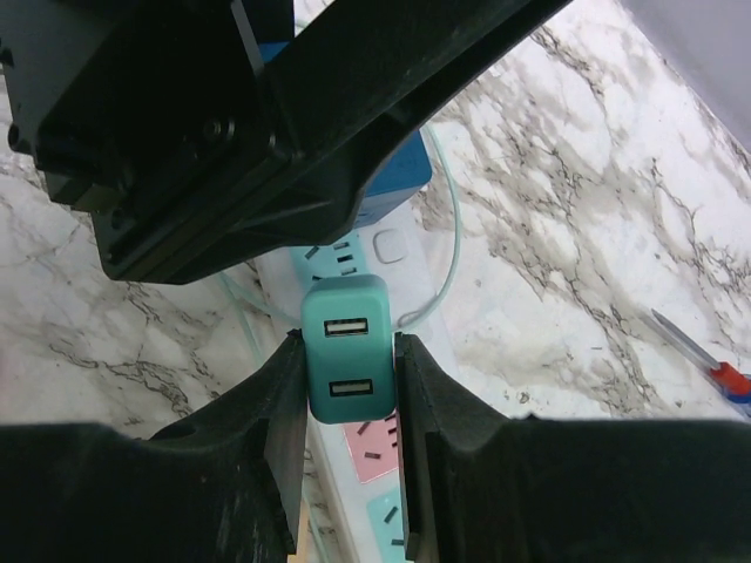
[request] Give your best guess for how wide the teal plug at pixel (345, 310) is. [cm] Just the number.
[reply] 2.5
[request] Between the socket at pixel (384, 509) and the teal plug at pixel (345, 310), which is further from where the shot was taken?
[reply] socket
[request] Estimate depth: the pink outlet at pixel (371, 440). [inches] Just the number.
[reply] 8.3
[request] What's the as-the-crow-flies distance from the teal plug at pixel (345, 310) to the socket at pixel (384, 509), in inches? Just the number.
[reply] 4.9
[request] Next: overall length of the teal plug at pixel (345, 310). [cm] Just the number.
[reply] 4.3
